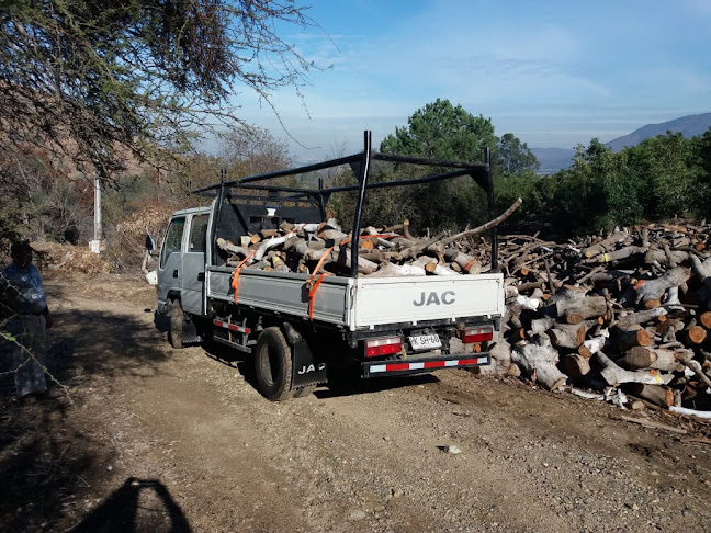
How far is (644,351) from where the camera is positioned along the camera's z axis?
6496 millimetres

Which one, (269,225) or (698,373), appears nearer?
(698,373)

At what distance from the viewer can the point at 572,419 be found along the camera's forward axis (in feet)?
19.3

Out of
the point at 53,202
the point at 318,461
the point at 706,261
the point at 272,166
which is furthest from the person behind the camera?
the point at 272,166

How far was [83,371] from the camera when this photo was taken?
297 inches

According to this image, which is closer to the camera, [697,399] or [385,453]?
[385,453]

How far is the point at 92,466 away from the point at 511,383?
4.92 metres

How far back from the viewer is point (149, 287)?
1620 centimetres

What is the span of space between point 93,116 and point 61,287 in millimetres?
14908

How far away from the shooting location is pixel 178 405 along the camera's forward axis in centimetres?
623

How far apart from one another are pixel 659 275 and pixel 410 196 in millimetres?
14841

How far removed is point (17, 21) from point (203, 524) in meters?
3.46

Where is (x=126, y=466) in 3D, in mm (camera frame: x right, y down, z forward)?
(-1896, 1660, 4602)

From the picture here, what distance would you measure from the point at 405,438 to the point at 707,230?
8.94m

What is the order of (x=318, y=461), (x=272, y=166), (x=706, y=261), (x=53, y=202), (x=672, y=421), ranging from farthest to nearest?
1. (x=272, y=166)
2. (x=53, y=202)
3. (x=706, y=261)
4. (x=672, y=421)
5. (x=318, y=461)

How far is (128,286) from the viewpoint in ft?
54.5

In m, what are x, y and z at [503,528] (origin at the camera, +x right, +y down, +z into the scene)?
(1.00, 1.77, 3.75)

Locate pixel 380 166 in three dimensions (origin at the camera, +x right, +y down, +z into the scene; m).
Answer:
(1.00, -4.07, 22.52)

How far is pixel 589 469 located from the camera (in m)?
4.64

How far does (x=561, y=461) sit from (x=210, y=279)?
199 inches

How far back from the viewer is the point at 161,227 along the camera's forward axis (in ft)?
62.9

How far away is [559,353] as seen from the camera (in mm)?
7320
